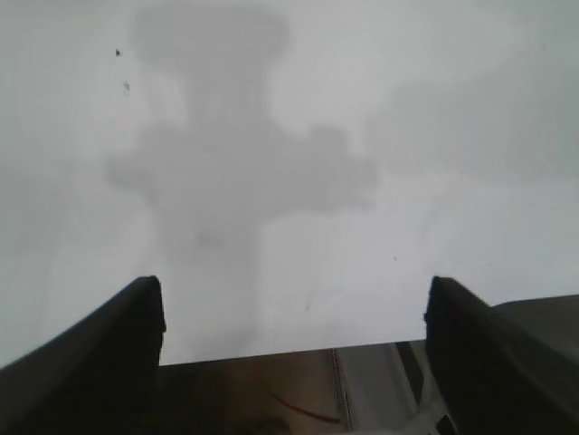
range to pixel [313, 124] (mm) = 295
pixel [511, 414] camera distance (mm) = 83
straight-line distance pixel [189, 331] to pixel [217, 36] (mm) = 213
